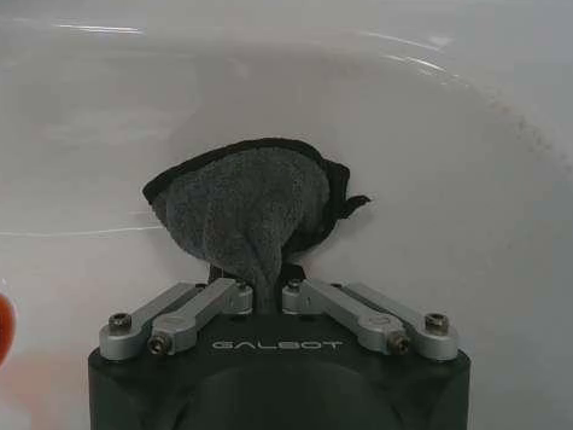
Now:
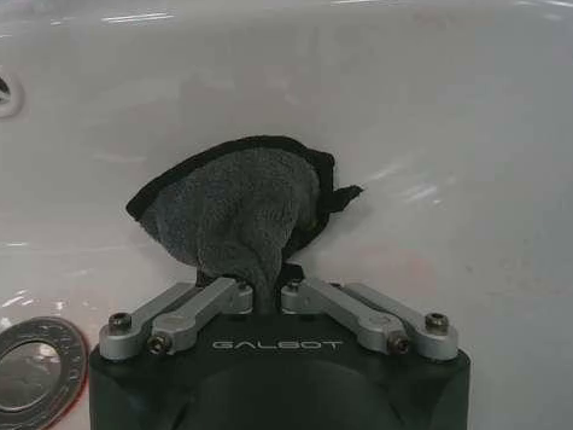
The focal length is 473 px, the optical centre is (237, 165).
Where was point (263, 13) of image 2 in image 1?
[193, 36]
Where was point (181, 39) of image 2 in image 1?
[115, 49]
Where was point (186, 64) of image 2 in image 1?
[118, 72]
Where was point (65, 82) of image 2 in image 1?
[2, 74]
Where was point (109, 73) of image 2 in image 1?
[44, 71]
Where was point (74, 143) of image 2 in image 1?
[6, 131]
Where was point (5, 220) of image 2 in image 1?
out of view
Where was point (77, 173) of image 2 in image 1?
[8, 160]
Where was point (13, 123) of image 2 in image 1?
out of view
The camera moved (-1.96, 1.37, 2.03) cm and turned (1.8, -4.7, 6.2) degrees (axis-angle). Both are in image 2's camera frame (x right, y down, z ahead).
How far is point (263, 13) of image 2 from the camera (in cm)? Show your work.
Match in image 1: (193, 36)
Lens distortion: small
With the camera's turn undone = (193, 36) rotated by (-1.8, 4.7, -6.2) degrees = (219, 56)
Parallax in x = 219 − 263 = -44 px
Pixels from centre = 219 − 237 = -18 px
Depth = (focal length × move right − pixels from centre × move ahead) / parallax = (473 × (-1.96) − (-18) × 2.03) / (-44) = (-927.08 − (-36.54)) / (-44) = -890.54 / (-44) = 20.2 cm
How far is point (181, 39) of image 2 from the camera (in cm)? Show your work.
Match in image 1: (115, 49)
Lens distortion: small
With the camera's turn undone = (115, 49) rotated by (-1.8, 4.7, -6.2) degrees = (146, 78)
Parallax in y = 78 − 39 = 39 px
Pixels from centre = 78 − 165 = -87 px
Depth = (focal length × move down − pixels from centre × move ahead) / parallax = (473 × 1.37 − (-87) × 2.03) / 39 = (648.01 − (-176.61)) / 39 = 824.62 / 39 = 21.1 cm
